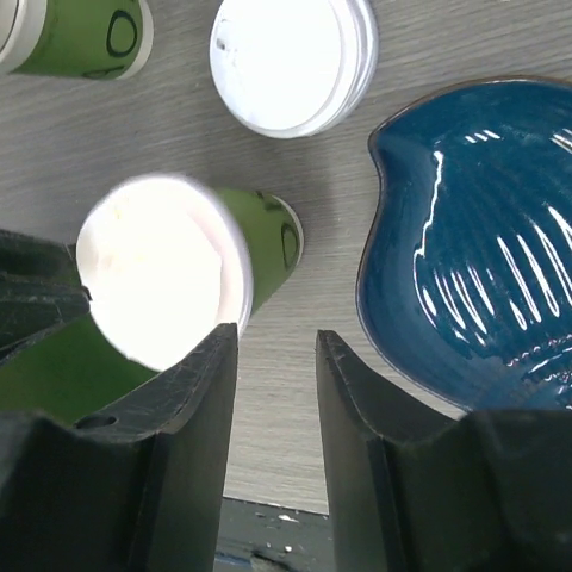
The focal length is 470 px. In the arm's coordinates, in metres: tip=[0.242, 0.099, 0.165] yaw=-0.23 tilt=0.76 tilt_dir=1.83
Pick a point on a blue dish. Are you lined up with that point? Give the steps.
Blue dish: pixel (510, 274)
Going straight down, the gripper lands at: (368, 275)
Offset right in the picture ≈ 0.071 m
Offset up in the picture ≈ 0.003 m
Picture right, in the arm's axes = (cos(yaw), sin(yaw)) = (cos(-0.23), sin(-0.23)) = (0.974, -0.228)
Picture up, in the arm's axes = (-sin(yaw), cos(yaw)) = (0.228, 0.974)
Move = offset right * picture right + offset up * picture up = 0.071 * (0.974, -0.228) + 0.003 * (0.228, 0.974) = (0.070, -0.013) m
Goal = tip + move = (0.242, 0.099) + (0.070, -0.013) = (0.312, 0.086) m
Distance to move = sqrt(0.070^2 + (-0.013)^2) = 0.071 m
Lined up (within 0.02 m)? 0.071 >= 0.02, so no
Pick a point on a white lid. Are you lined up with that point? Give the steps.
White lid: pixel (274, 48)
Going straight down, the gripper lands at: (368, 275)
Offset right in the picture ≈ -0.056 m
Offset up in the picture ≈ 0.121 m
Picture right, in the arm's axes = (cos(yaw), sin(yaw)) = (cos(-0.23), sin(-0.23)) = (0.974, -0.228)
Picture up, in the arm's axes = (-sin(yaw), cos(yaw)) = (0.228, 0.974)
Move = offset right * picture right + offset up * picture up = -0.056 * (0.974, -0.228) + 0.121 * (0.228, 0.974) = (-0.027, 0.131) m
Goal = tip + move = (0.242, 0.099) + (-0.027, 0.131) = (0.215, 0.230) m
Distance to move = sqrt((-0.027)^2 + 0.131^2) = 0.134 m
Lined up (within 0.02 m)? 0.134 >= 0.02, so no
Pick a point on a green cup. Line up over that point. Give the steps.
Green cup: pixel (73, 372)
Going straight down, the gripper lands at: (368, 275)
Offset right in the picture ≈ -0.183 m
Offset up in the picture ≈ -0.074 m
Picture right, in the arm's axes = (cos(yaw), sin(yaw)) = (cos(-0.23), sin(-0.23)) = (0.974, -0.228)
Picture up, in the arm's axes = (-sin(yaw), cos(yaw)) = (0.228, 0.974)
Move = offset right * picture right + offset up * picture up = -0.183 * (0.974, -0.228) + (-0.074) * (0.228, 0.974) = (-0.195, -0.030) m
Goal = tip + move = (0.242, 0.099) + (-0.195, -0.030) = (0.047, 0.069) m
Distance to move = sqrt((-0.195)^2 + (-0.030)^2) = 0.197 m
Lined up before moving (within 0.02 m)? 0.197 >= 0.02, so no
